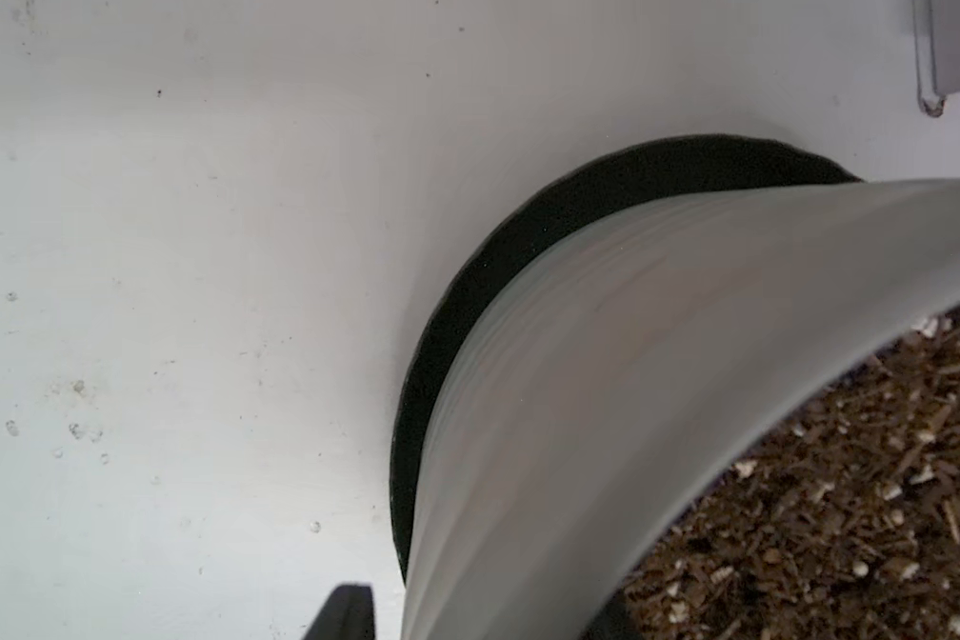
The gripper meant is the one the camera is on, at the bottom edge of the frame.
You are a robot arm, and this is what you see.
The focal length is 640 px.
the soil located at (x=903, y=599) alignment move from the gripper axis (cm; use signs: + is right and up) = (+10.8, -5.8)
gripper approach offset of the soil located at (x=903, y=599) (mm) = 45
